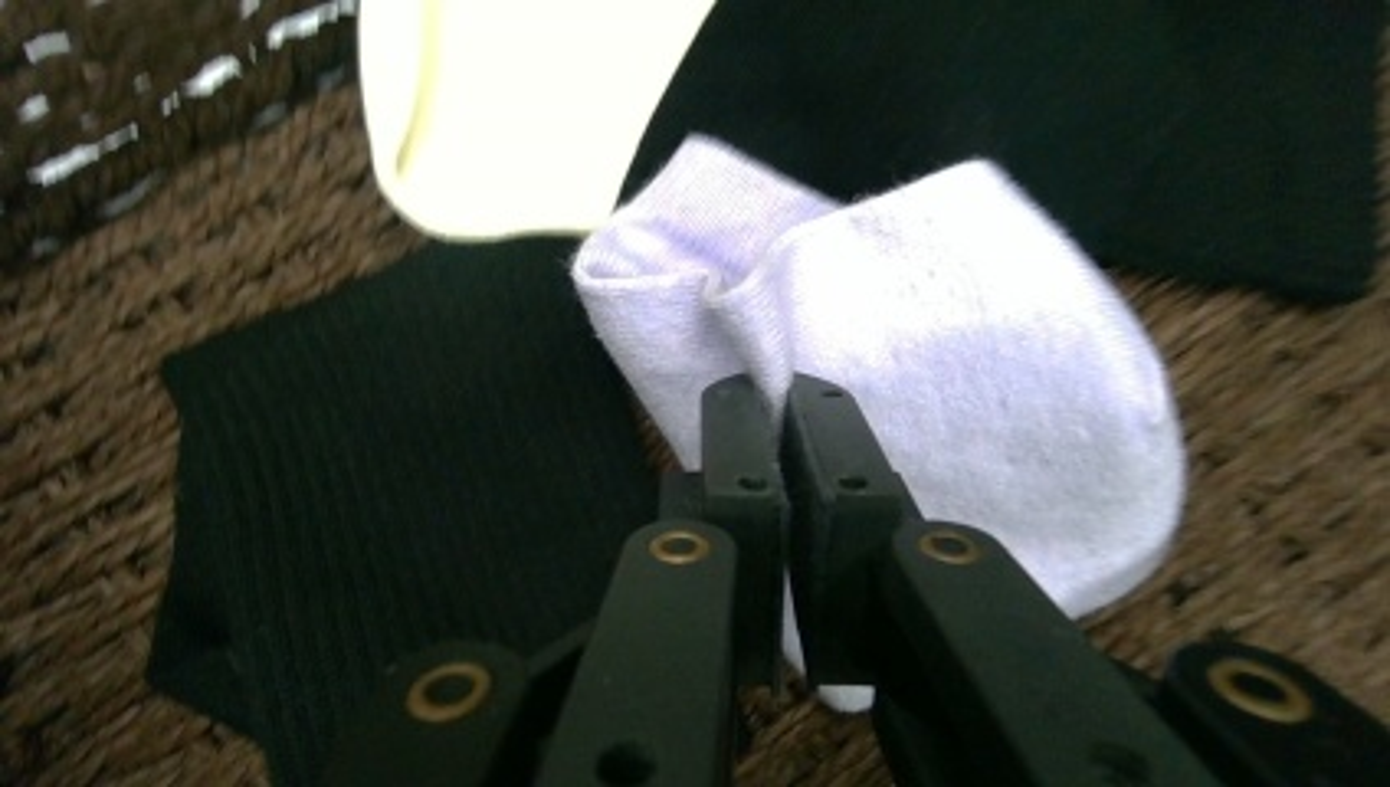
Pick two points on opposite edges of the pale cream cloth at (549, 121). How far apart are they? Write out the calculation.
Real size: about 5.0 cm
Edge pixels: (365, 121), (650, 121)
Size in the image = 650 - 365 = 285 px
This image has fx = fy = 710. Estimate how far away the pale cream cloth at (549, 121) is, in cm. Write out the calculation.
Depth = focal length * real size / size in the image = 710 * 5.0 / 285 = 12.5 cm
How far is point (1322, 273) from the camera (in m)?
0.136
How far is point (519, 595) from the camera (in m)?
0.122
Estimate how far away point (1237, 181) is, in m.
0.137
